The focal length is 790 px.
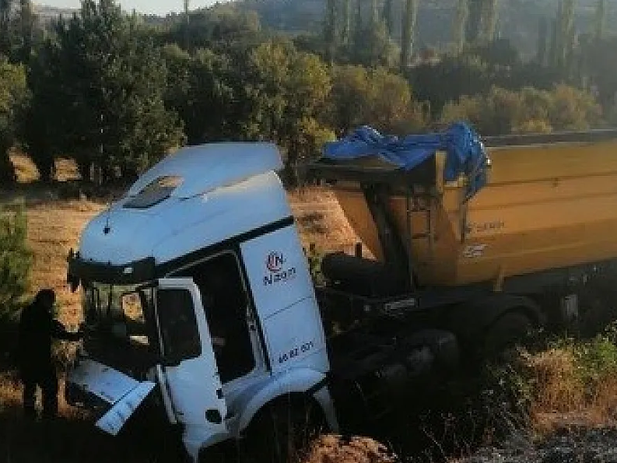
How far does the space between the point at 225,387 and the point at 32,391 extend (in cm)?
244

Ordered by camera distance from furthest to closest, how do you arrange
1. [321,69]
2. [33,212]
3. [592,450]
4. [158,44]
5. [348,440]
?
[158,44] > [321,69] > [33,212] > [348,440] > [592,450]

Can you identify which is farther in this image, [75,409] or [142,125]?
[142,125]

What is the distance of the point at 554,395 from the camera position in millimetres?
7265

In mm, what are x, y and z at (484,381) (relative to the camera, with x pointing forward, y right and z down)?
(7663, 1725, 1474)

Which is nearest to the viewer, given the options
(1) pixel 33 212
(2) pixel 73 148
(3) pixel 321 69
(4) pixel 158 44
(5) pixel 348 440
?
(5) pixel 348 440

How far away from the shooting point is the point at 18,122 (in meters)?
26.1

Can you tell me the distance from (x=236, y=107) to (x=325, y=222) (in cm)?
1095

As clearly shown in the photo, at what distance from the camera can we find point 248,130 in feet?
90.9

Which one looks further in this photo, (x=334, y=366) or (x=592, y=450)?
(x=334, y=366)

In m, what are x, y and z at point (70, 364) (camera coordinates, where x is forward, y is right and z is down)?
(8.48, -2.51, 1.41)

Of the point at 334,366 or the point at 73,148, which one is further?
the point at 73,148

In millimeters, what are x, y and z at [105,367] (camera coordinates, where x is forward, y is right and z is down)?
(7107, -1800, 1209)

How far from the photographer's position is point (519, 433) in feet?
22.0

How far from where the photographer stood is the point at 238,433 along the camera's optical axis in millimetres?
6761

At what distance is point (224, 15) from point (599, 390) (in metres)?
75.8

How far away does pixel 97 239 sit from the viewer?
6892mm

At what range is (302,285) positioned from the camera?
7281 millimetres

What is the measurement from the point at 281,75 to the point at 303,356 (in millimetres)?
23109

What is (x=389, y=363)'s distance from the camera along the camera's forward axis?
25.1 ft

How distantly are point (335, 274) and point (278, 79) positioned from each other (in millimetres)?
20841

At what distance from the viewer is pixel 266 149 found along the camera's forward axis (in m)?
7.45

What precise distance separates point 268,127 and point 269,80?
1750 millimetres
